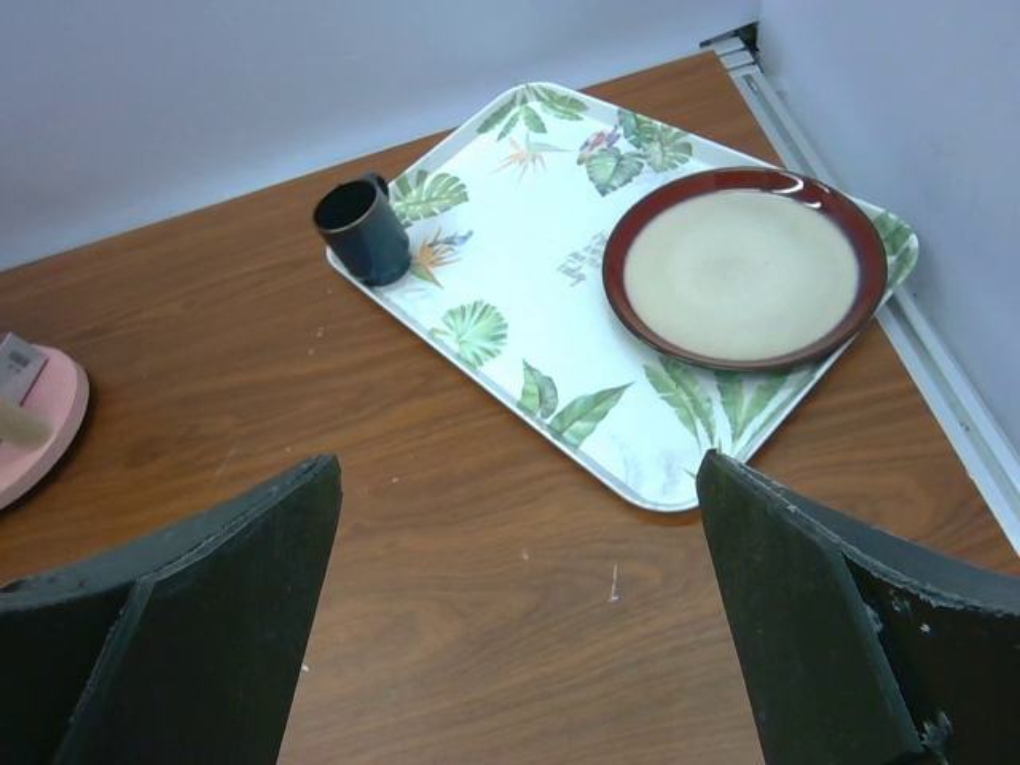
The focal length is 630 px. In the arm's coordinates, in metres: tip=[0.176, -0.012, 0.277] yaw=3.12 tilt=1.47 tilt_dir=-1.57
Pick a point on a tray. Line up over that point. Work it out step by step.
Tray: pixel (526, 305)
Spot straight below the gripper: (630, 670)
Error right in the picture ~ -0.058 m
Error up in the picture ~ 0.283 m
Picture right, in the arm's axes = (cos(yaw), sin(yaw)) = (cos(3.12), sin(3.12)) = (-1.000, 0.022)
Picture up, in the arm's axes = (-sin(yaw), cos(yaw)) = (-0.022, -1.000)
Move = error right * picture right + error up * picture up = -0.058 * (-1.000, 0.022) + 0.283 * (-0.022, -1.000) = (0.052, -0.284) m
Goal = tip + move = (0.176, -0.012) + (0.052, -0.284) = (0.228, -0.296) m
Length of the move = sqrt(0.052**2 + (-0.284)**2) = 0.289 m
Lined up to begin with (within 0.02 m)? 0.289 >= 0.02, so no
